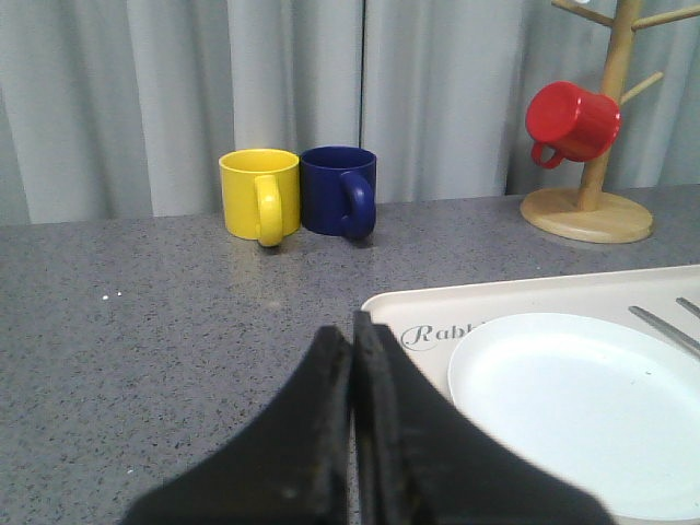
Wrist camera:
How far apart are the spot at x=127, y=130 and the spot at x=272, y=338 in real space, point to point? Reply in plain English.
The Euclidean distance from the spot at x=127, y=130 to the spot at x=272, y=338 measures 35.6cm.
nearer the camera? the spot at x=272, y=338 or the spot at x=585, y=463
Reply in plain English.
Of the spot at x=272, y=338 and the spot at x=585, y=463, nearest the camera position is the spot at x=585, y=463.
Please compute the straight-line distance between the spot at x=113, y=79 and the spot at x=511, y=216. Reply in plain English.
The Euclidean distance from the spot at x=113, y=79 to the spot at x=511, y=216 measures 49.9cm.
Quick sanity check: the spot at x=667, y=230 more than 38cm out from the camera? Reply YES or NO.
YES
